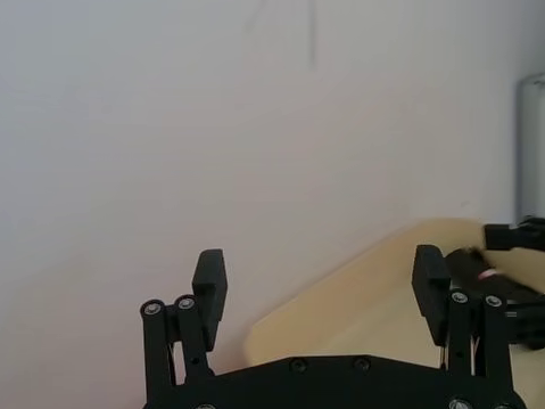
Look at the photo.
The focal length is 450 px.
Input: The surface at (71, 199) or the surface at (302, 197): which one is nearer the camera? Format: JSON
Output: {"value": "surface at (71, 199)"}
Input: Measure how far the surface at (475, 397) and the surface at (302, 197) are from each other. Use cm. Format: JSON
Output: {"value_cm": 37.5}
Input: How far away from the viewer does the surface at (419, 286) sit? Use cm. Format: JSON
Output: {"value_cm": 16.3}
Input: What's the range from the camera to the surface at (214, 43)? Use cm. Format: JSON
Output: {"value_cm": 36.2}
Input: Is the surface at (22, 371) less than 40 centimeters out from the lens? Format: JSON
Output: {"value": true}
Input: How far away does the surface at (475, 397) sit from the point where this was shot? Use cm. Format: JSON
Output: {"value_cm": 10.5}
